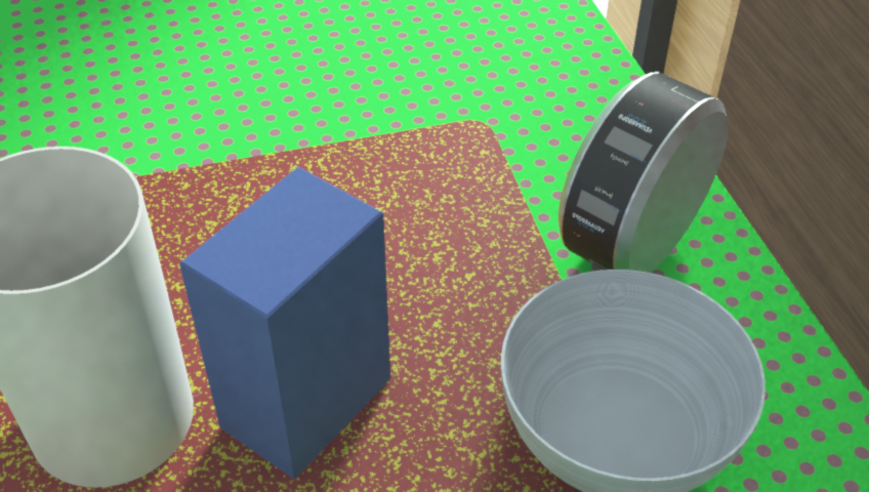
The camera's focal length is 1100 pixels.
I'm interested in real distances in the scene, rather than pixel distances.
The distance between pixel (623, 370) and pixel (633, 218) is 2.5 inches.
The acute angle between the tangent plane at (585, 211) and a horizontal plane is 77°.
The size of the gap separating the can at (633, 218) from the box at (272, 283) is 3.4 inches.
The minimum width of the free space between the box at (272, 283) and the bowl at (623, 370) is 1.8 inches.
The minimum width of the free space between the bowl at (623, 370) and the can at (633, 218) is 0.5 inches.
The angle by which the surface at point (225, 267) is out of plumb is 90°.
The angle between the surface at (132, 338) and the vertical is 1°.
